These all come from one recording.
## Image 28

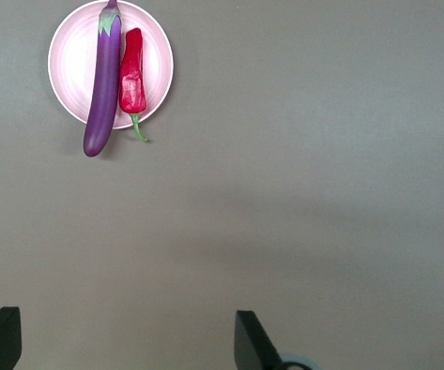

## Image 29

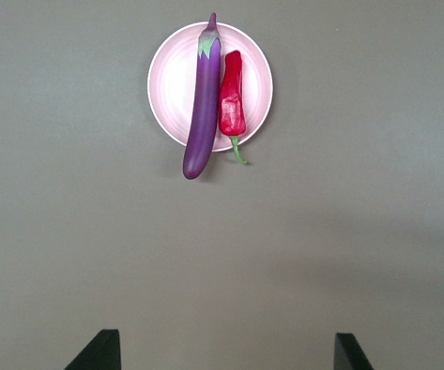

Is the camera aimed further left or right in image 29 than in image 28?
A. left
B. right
A
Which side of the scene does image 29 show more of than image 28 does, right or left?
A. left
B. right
A
